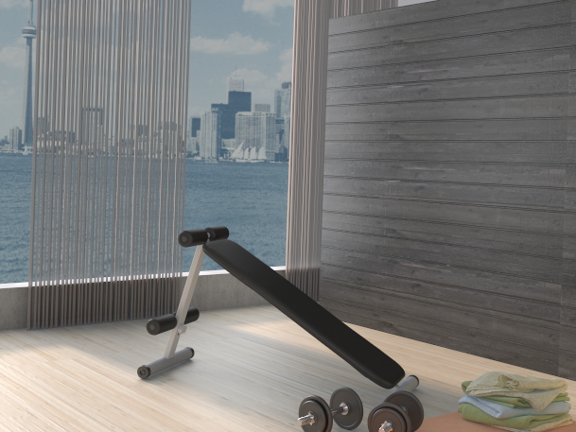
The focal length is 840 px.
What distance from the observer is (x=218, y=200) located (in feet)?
115

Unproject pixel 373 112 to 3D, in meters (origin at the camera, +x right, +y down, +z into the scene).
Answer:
(0.57, -0.70, 5.63)

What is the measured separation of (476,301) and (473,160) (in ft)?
2.73

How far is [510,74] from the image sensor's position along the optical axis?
4.75 metres

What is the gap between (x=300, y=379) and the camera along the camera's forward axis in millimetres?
4312

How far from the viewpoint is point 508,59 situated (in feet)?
15.6

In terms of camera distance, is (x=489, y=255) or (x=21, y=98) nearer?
(x=489, y=255)

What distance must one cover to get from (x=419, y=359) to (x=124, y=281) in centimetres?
204

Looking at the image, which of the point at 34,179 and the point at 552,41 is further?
the point at 34,179

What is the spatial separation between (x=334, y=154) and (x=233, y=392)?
2.38 meters

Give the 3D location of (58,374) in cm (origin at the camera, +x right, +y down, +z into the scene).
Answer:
(-115, 79, 424)

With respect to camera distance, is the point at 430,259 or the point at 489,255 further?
the point at 430,259

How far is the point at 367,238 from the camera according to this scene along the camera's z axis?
570 centimetres

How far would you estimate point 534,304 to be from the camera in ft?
15.3

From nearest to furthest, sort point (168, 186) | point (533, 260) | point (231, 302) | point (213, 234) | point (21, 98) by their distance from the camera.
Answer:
point (213, 234)
point (533, 260)
point (168, 186)
point (231, 302)
point (21, 98)

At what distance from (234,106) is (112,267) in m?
29.8

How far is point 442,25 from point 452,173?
93cm

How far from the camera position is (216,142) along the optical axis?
34954 millimetres

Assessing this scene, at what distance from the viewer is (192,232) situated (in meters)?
4.14

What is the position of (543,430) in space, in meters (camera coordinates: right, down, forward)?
(1.07, 0.90, 3.59)

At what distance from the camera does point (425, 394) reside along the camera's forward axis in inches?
162

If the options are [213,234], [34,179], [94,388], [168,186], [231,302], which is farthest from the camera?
[231,302]

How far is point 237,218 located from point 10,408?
3167cm
